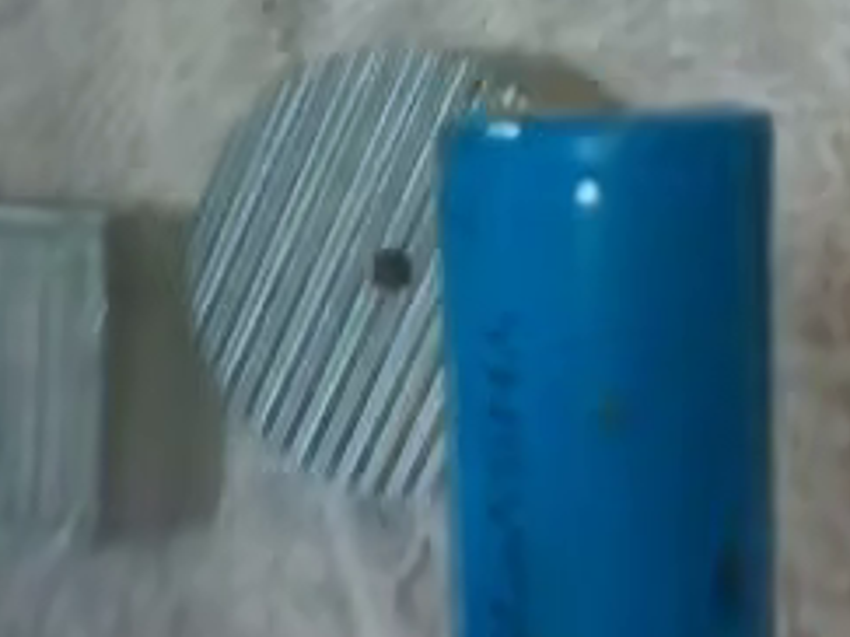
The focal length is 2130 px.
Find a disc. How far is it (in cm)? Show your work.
Position in the image: (330, 309)
Edge pixels: (292, 465), (381, 51)
Size in pixels = √((381 − 292)² + (465 − 51)²) = 423 px
Actual size ≈ 4.7 cm
Distance from the camera = focal length × actual size / size in pixels = 2130 × 4.7 / 423 = 23.7 cm
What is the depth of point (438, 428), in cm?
22.7
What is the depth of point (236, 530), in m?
0.27
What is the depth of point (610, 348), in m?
0.09
